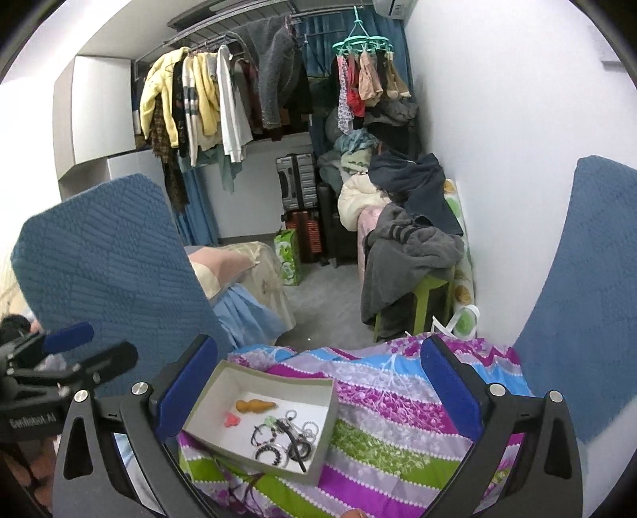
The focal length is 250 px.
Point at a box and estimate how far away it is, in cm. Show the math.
Position in the image: (286, 240)
Edge pixels: (284, 229), (292, 285)
Size in the image = √((292 - 284)² + (285 - 229)²) = 57 px
Real size ≈ 38.0 cm
Distance = focal length × real size / size in the image = 250 × 38.0 / 57 = 166.7 cm
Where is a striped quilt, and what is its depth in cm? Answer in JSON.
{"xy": [397, 448], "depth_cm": 33.1}
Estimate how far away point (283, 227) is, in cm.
175.6
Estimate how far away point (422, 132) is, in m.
1.341
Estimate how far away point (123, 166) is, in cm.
156.1
